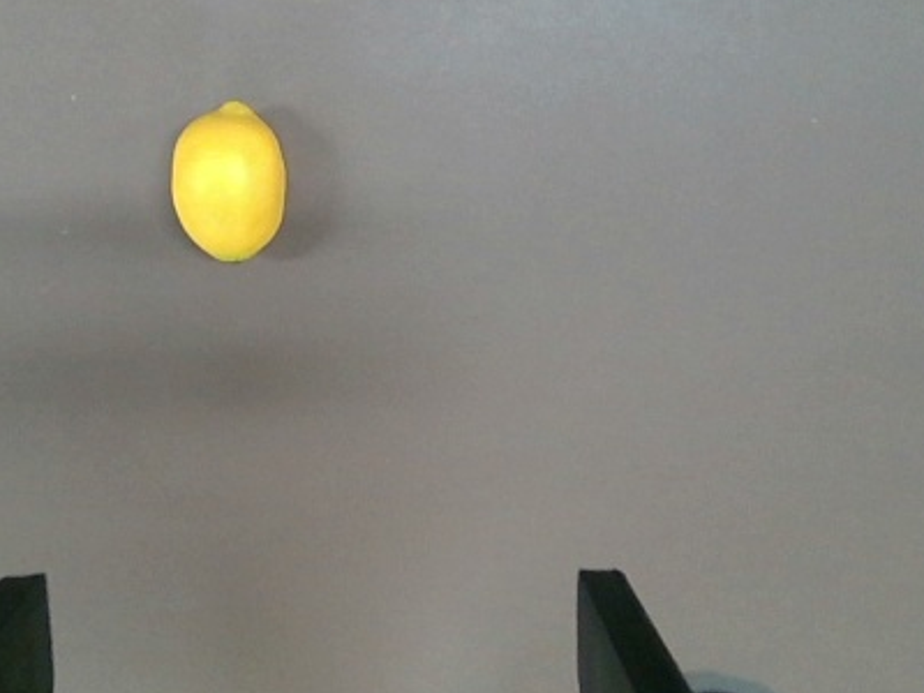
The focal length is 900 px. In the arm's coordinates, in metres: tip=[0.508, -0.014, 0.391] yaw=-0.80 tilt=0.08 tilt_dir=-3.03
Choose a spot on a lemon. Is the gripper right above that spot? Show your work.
Lemon: at (225, 155)
Going straight down, the gripper lands at: (381, 243)
Error right in the picture: about -0.083 m
Error up in the picture: about 0.058 m
Picture right, in the arm's axes = (cos(yaw), sin(yaw)) = (cos(-0.80), sin(-0.80)) = (0.697, -0.717)
Picture up, in the arm's axes = (-sin(yaw), cos(yaw)) = (0.717, 0.697)
Move = error right * picture right + error up * picture up = -0.083 * (0.697, -0.717) + 0.058 * (0.717, 0.697) = (-0.016, 0.100) m
Goal = tip + move = (0.508, -0.014) + (-0.016, 0.100) = (0.492, 0.086) m
Distance to move = sqrt((-0.016)^2 + 0.100^2) = 0.101 m
Lined up (within 0.02 m)? 0.101 >= 0.02, so no
